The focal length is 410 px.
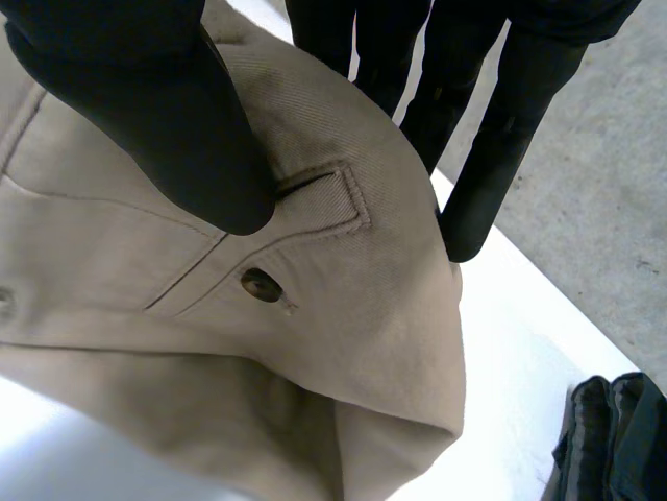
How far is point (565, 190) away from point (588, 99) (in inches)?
5.02

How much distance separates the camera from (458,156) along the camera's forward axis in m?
0.67

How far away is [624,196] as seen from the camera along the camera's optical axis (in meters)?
0.56

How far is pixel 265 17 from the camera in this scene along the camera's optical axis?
2.274 feet

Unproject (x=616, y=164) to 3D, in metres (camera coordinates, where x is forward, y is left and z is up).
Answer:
(0.557, -0.393, 0.113)

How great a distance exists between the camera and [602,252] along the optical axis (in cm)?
59.8

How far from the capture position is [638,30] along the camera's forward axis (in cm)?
50.5

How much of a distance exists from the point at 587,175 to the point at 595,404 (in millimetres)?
349

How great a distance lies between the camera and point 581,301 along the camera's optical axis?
0.63 metres

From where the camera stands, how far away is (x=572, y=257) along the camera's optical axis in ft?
2.05

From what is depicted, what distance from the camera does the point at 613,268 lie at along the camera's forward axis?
0.59m

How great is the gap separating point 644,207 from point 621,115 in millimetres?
127

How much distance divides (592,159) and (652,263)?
16.4 centimetres

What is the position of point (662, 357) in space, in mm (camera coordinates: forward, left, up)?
(577, -472, -157)
